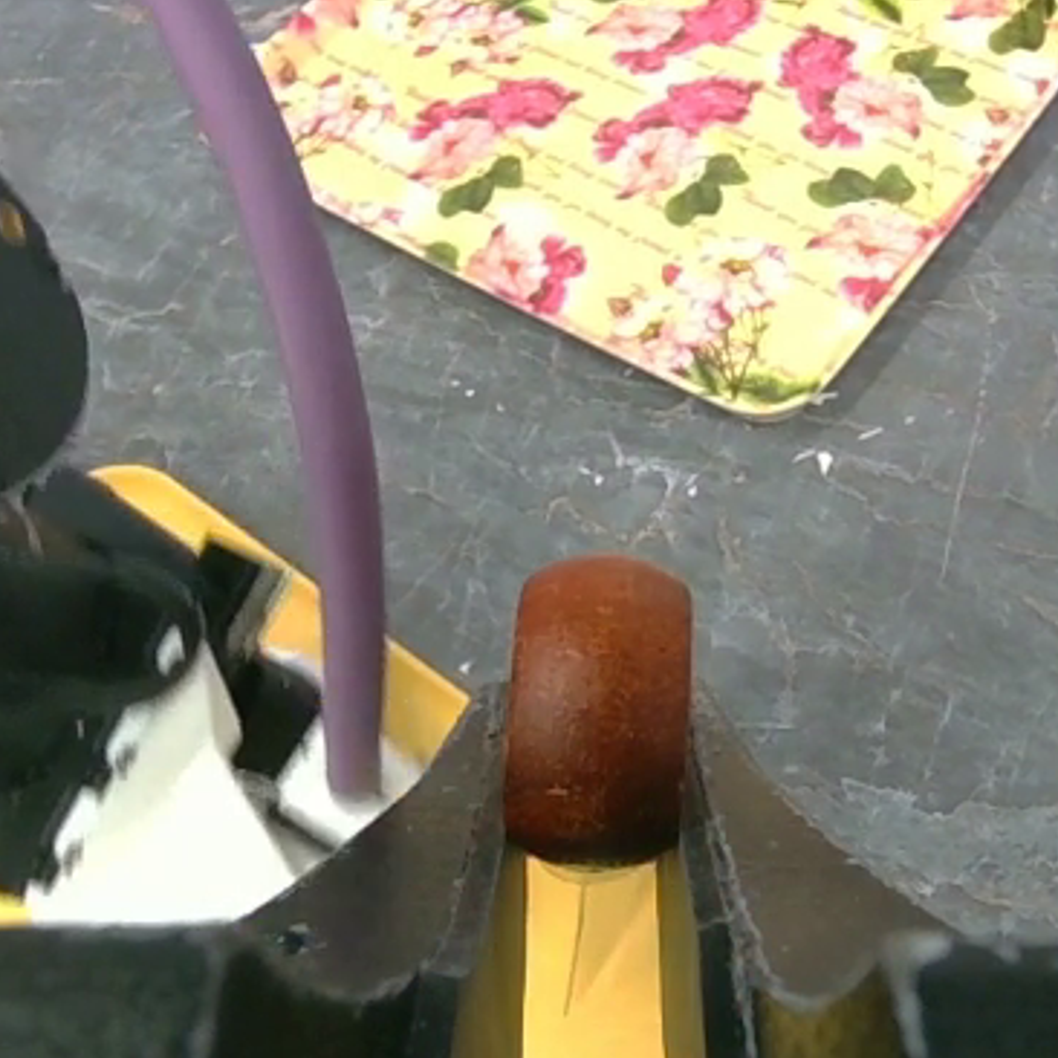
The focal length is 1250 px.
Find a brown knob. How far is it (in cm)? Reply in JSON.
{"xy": [602, 620], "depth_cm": 10.9}
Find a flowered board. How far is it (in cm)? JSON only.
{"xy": [663, 99], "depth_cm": 47.5}
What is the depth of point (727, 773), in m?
0.110
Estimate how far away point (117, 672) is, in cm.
23.4
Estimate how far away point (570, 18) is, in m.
0.507
